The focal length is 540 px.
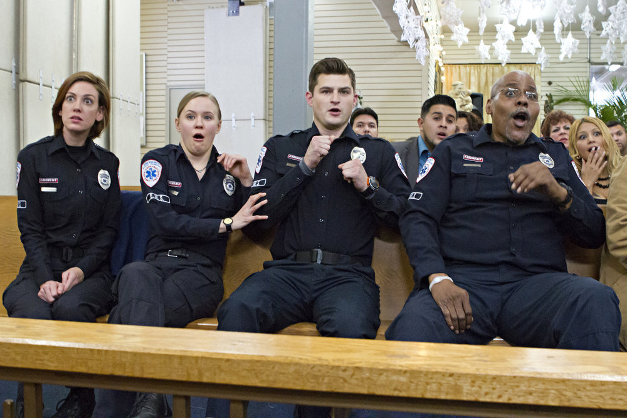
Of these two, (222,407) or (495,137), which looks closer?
(222,407)

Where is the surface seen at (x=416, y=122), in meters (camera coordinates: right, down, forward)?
(2.00, -1.67, 10.45)

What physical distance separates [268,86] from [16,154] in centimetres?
585

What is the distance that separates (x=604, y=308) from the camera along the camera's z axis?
1.76 meters

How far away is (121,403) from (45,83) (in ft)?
14.0

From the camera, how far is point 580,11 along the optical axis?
12.6 meters

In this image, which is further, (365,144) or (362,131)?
(362,131)

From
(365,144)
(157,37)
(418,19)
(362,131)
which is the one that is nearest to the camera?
(365,144)

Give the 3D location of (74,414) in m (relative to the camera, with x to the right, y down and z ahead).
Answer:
(-0.87, 0.74, 1.96)

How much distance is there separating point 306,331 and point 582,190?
1324 mm

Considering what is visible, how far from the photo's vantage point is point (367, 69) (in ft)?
34.3

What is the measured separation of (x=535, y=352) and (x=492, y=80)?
13.5 m

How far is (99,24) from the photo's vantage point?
239 inches

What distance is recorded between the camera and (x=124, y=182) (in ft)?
22.2

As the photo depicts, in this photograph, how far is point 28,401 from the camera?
1102 millimetres

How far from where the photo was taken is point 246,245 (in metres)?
2.71

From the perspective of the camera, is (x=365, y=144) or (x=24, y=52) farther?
(x=24, y=52)

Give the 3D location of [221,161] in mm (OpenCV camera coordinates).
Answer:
(-439, -223, 2564)

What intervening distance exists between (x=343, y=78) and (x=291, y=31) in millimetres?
1776

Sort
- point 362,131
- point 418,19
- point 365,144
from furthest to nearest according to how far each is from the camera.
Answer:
point 418,19, point 362,131, point 365,144

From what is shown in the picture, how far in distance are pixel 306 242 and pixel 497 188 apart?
0.84 meters

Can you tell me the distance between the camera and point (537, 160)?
7.59 ft

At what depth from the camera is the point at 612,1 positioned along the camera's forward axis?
38.3 ft
